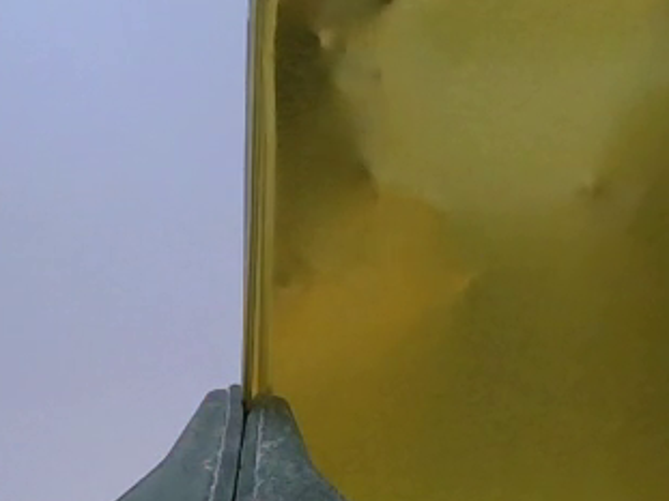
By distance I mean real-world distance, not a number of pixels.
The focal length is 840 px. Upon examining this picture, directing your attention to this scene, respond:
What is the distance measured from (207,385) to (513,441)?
506mm

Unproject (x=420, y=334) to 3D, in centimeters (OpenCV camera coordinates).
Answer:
(1.5, 1.5, 14.7)

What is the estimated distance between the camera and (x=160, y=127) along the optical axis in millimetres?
589

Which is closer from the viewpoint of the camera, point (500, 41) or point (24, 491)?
point (500, 41)

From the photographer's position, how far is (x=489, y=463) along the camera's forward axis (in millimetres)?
156

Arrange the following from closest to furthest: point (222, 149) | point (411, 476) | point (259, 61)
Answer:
point (259, 61), point (411, 476), point (222, 149)

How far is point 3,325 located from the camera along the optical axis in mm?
605

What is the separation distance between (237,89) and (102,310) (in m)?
0.189

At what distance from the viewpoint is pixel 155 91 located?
582 millimetres

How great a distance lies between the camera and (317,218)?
5.46 inches

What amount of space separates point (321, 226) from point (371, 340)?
2.2 centimetres

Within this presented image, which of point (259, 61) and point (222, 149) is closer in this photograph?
point (259, 61)

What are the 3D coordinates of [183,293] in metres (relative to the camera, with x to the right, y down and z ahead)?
(-0.113, 0.033, 0.622)

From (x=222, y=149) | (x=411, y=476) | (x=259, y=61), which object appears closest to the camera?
(x=259, y=61)

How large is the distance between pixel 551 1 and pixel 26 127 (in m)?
0.500

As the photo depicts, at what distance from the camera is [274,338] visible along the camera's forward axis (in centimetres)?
14.1

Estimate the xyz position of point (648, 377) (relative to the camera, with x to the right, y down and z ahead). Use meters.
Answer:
(0.060, 0.024, 0.163)

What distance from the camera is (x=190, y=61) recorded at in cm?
58.1

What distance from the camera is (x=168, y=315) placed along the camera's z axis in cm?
62.4

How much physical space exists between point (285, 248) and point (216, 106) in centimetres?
47.0

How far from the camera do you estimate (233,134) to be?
60.0 cm

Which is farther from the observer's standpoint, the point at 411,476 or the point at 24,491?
the point at 24,491
